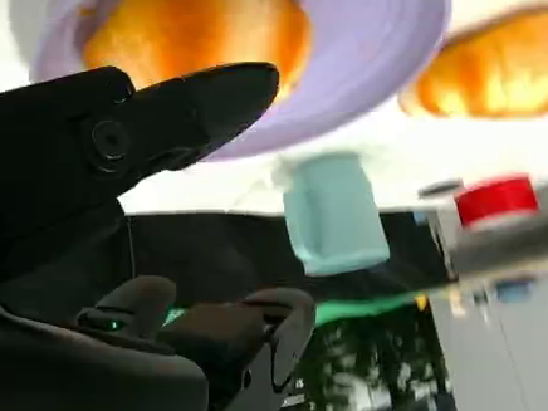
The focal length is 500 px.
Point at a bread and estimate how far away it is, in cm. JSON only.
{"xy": [197, 16], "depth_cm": 18.7}
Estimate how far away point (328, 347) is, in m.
4.491
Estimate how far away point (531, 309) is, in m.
2.145
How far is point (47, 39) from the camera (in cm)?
18.5
